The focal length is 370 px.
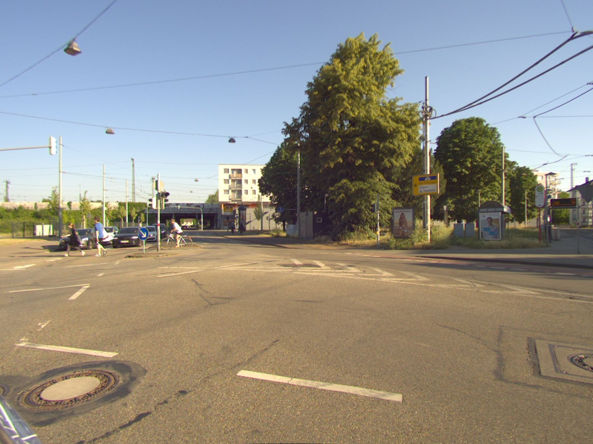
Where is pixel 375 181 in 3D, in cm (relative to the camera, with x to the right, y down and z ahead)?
(600, -302, 2811)

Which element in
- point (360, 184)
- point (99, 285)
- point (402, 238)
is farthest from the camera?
point (360, 184)

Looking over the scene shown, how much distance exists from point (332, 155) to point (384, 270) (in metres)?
14.7

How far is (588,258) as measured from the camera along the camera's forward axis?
1603 centimetres

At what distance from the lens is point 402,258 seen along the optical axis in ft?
61.1

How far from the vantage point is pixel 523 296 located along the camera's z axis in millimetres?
7681

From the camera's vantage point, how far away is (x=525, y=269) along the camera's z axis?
41.9 ft

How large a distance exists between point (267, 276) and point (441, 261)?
1065cm

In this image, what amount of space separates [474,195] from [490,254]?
2600 cm

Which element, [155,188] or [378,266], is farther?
[155,188]

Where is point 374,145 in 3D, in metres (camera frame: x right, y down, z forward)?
(5.64, -5.32, 26.65)

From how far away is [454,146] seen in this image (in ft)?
139

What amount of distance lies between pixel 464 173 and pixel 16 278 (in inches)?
1535

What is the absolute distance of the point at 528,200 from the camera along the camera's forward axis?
78.5 meters

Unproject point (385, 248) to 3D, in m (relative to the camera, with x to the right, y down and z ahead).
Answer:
(5.78, 1.69, 24.06)

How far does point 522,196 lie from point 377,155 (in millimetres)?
66788

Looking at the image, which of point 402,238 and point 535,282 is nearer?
point 535,282

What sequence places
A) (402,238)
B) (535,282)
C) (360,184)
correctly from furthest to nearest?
1. (360,184)
2. (402,238)
3. (535,282)

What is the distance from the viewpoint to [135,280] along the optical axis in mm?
9330

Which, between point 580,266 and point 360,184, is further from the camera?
point 360,184

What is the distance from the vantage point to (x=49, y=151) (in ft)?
62.9

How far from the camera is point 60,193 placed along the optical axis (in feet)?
125

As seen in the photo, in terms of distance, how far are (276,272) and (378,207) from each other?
14.9 metres
